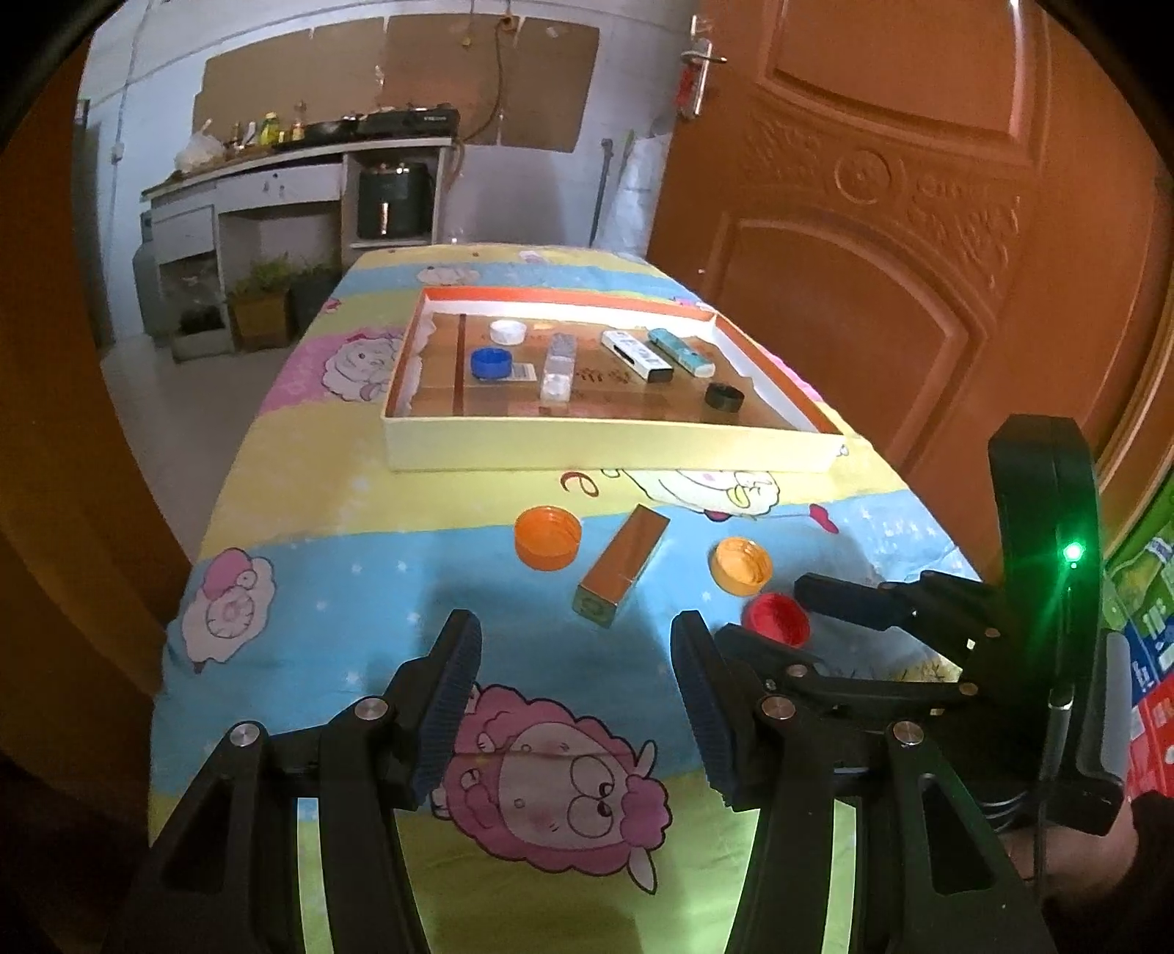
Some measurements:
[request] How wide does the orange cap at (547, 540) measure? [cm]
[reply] 3 centimeters
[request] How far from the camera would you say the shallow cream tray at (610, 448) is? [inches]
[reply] 10 inches
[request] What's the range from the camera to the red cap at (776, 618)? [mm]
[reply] 189 millimeters
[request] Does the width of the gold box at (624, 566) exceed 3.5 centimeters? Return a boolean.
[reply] false
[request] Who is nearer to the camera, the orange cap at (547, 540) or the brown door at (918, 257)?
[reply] the orange cap
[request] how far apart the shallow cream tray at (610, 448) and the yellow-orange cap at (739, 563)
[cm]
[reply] 9 centimeters
